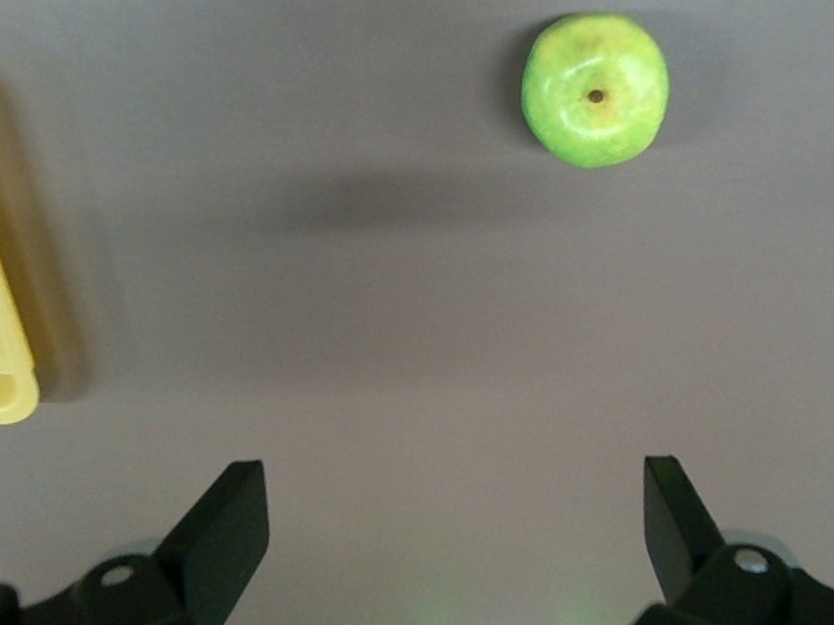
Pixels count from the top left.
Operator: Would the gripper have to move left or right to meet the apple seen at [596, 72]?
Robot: right
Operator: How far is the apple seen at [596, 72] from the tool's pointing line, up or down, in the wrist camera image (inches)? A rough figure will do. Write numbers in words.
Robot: up by five inches
